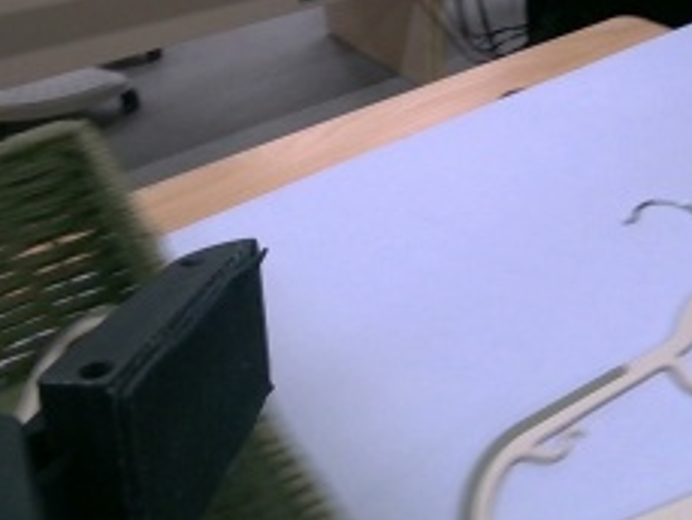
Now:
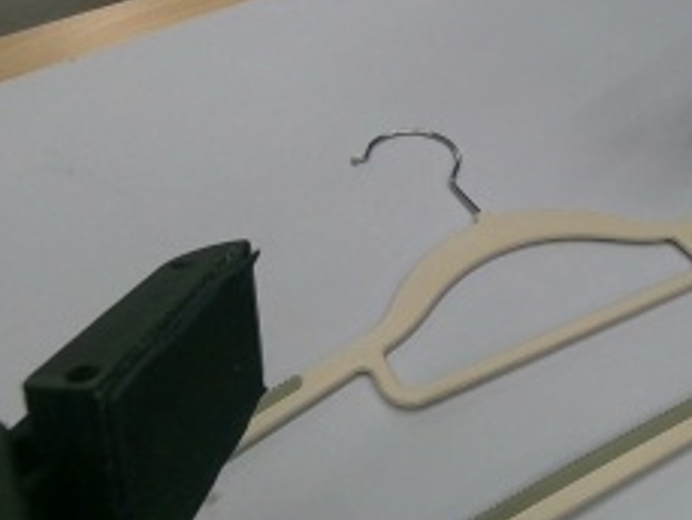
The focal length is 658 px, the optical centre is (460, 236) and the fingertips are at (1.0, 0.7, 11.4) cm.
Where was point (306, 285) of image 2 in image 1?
[610, 309]
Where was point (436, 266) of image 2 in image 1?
out of view
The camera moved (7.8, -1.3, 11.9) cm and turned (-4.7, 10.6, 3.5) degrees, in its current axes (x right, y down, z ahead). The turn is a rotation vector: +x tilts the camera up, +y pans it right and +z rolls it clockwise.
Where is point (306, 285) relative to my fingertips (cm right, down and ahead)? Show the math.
Match in image 1: (610, 309)
Lens distortion: small
With the camera's turn undone = (610, 309) rotated by (4.7, -10.6, -3.5) degrees = (488, 248)
Disparity in x = 488 - 306 = 182 px
Pixels from centre = 488 - 460 = 28 px
Depth = (focal length × move right - pixels from centre × move ahead) / disparity = (658 × 7.8 - 28 × 11.9) / 182 = (5132.4 - 333.2) / 182 = 4799.2 / 182 = 26.4 cm
Right of the camera = (x - centre x) × depth / focal length = (306 - 460) × 26.4 / 658 = -6.2 cm
Down from the camera = (y - centre y) × depth / focal length = (285 - 236) × 26.4 / 658 = 2.0 cm
Offset = (right, down, depth) - fingertips = (-6.2, 2.0, 26.4) - (1.0, 0.7, 11.4) = (-7.2, 1.3, 15.0) cm
Would the fingertips close on that exact spot? no
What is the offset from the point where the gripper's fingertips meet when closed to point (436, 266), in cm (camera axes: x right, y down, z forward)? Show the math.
Match in image 1: out of view, so can't triangulate
Depth ≈ 27.2 cm
Right of the camera = (x - centre x) × depth / focal length = (436 - 460) × 27.2 / 658 = -1.0 cm
Down from the camera = (y - centre y) × depth / focal length = (266 - 236) × 27.2 / 658 = 1.2 cm
Offset = (right, down, depth) - fingertips = (-1.0, 1.2, 27.2) - (1.0, 0.7, 11.4) = (-2.0, 0.5, 15.8) cm
Would the fingertips close on that exact spot? no
